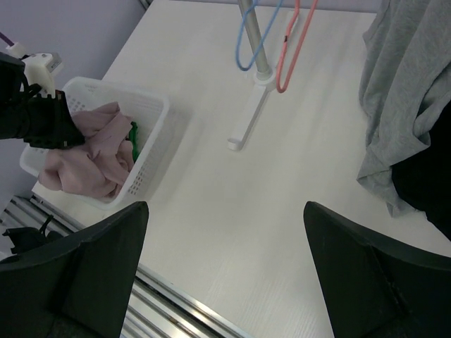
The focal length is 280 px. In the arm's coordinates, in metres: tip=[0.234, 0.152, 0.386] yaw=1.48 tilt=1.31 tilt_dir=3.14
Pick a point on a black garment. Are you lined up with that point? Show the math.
Black garment: at (421, 177)
Going straight down, the gripper lands at: (298, 267)
Offset right in the image ≈ 0.200 m
Offset up in the image ≈ 0.115 m
Image right, in the arm's axes = (cos(yaw), sin(yaw)) = (cos(1.48), sin(1.48)) = (0.091, 0.996)
Image up, in the arm's axes = (-sin(yaw), cos(yaw)) = (-0.996, 0.091)
Move = offset right · image right + offset up · image up = 0.200 · (0.091, 0.996) + 0.115 · (-0.996, 0.091) = (-0.096, 0.210) m
New position = tip + move = (0.234, 0.152) + (-0.096, 0.210) = (0.138, 0.362) m
Length of the move = √((-0.096)² + 0.210²) = 0.231 m
Lined up (within 0.02 m)? 0.231 ≥ 0.02, so no
